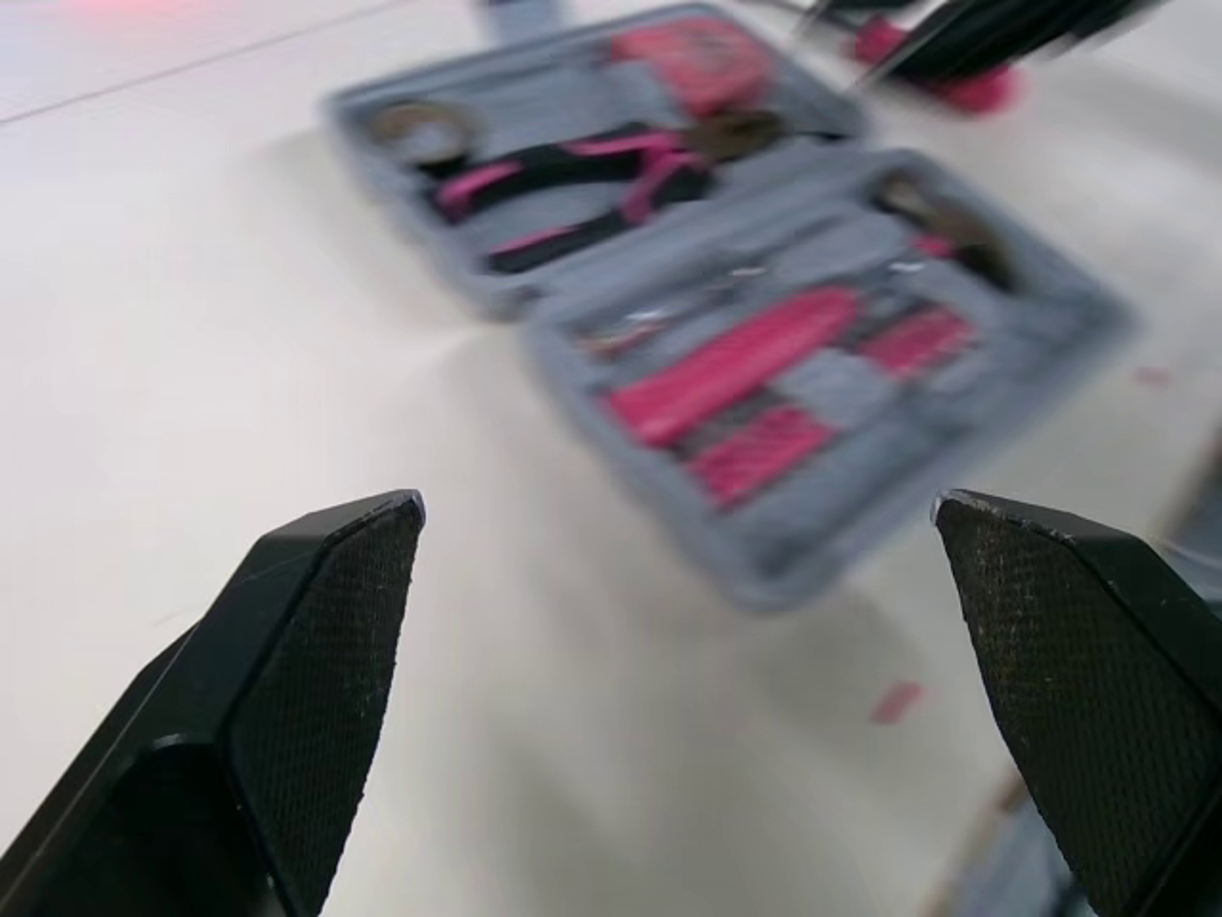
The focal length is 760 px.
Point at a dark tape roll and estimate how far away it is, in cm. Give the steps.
Pixel: (430, 134)
Edges: (375, 137), (476, 137)
Span in the image = 476 - 375 = 101 px
Actual span ~ 3.7 cm
Distance = focal length * actual span / span in the image = 760 * 3.7 / 101 = 27.8 cm
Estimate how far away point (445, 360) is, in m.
0.23
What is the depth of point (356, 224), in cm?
26.4
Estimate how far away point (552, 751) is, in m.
0.18
